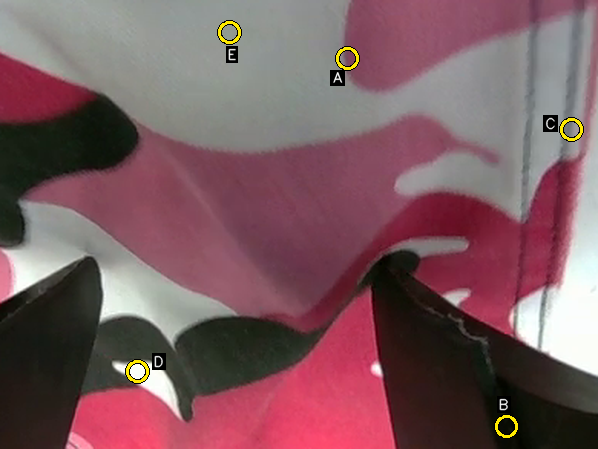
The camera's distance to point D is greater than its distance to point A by 81 millimetres.
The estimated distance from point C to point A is 43 millimetres.
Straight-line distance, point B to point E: 69 millimetres.
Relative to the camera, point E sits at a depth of 95 millimetres.
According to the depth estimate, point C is 108 millimetres from the camera.
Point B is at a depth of 72 millimetres.
